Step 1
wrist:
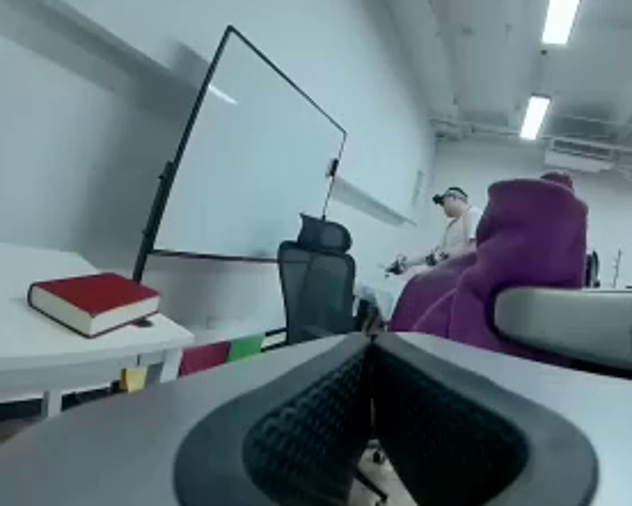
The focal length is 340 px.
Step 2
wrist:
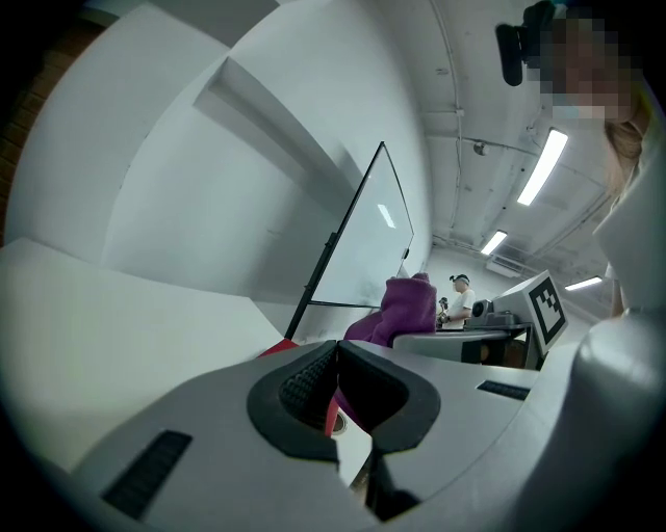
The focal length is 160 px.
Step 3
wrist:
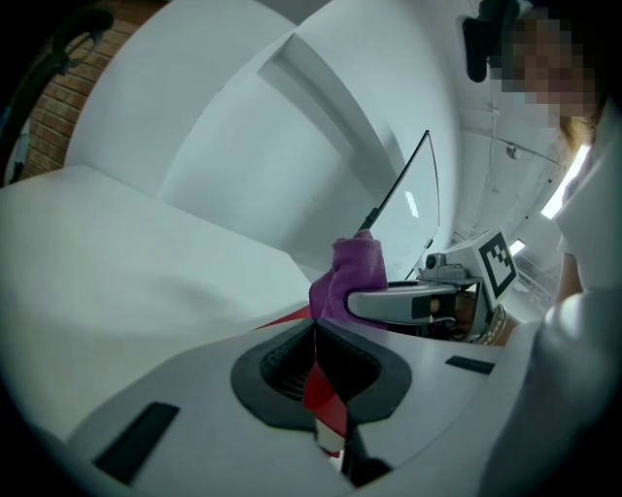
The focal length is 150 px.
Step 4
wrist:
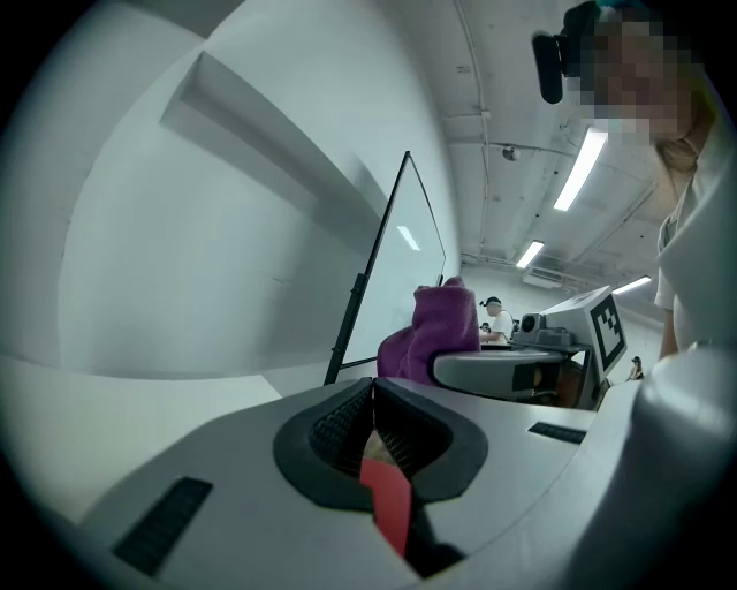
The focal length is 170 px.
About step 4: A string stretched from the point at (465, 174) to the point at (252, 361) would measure 295 cm.
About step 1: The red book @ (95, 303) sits 67 cm from the camera.
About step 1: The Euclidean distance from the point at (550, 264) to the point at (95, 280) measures 91 cm.
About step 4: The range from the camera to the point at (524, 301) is 371 cm.
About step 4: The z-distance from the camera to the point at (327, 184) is 65 cm.
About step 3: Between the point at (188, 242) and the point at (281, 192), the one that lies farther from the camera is the point at (281, 192).
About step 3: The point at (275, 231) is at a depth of 75 cm.
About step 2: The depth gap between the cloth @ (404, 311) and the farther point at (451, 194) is 229 cm.
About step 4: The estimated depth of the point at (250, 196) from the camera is 45 cm.
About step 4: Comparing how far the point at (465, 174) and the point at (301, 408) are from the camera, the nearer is the point at (301, 408).
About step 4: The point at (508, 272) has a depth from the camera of 402 cm.
